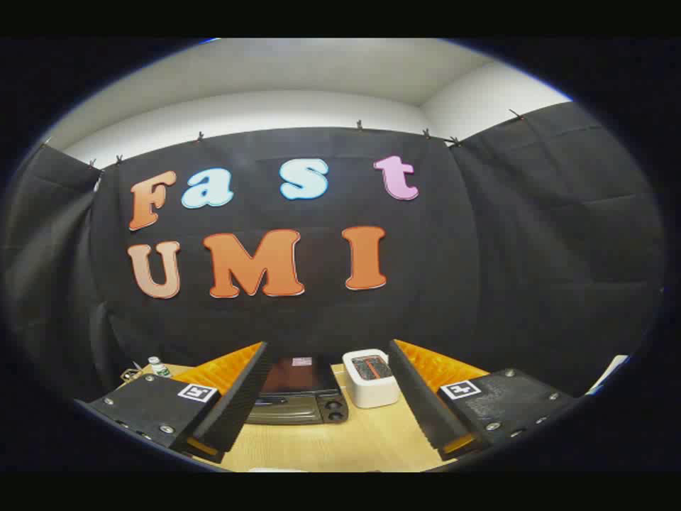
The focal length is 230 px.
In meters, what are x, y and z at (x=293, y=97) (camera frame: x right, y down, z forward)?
(-0.284, -1.175, 1.136)

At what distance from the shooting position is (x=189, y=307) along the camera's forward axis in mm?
815

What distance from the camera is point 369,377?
544 mm

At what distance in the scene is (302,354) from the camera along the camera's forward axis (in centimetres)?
86.9

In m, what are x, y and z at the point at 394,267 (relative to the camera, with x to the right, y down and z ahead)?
(0.225, 0.055, 0.954)

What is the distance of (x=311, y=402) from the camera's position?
0.433 meters

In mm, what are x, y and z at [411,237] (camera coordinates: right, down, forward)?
(311, -92, 979)

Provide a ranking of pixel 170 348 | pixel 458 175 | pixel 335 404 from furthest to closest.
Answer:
pixel 458 175 → pixel 170 348 → pixel 335 404

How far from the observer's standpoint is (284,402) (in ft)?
1.388

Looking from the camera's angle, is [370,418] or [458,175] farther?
[458,175]

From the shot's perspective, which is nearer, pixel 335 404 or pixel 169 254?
pixel 335 404

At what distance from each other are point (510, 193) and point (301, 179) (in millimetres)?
975

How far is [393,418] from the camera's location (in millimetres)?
457

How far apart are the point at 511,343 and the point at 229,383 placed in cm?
122.3

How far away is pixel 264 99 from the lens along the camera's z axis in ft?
3.602

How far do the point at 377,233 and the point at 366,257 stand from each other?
127 mm

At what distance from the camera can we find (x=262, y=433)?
380 millimetres

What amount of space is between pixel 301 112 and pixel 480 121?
42.48 inches

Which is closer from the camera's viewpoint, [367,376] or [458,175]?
[367,376]

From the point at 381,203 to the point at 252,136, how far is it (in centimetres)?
71.5

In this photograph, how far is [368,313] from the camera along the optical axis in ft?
3.023

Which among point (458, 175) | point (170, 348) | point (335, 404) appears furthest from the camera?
point (458, 175)

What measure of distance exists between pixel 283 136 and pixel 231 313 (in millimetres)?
937
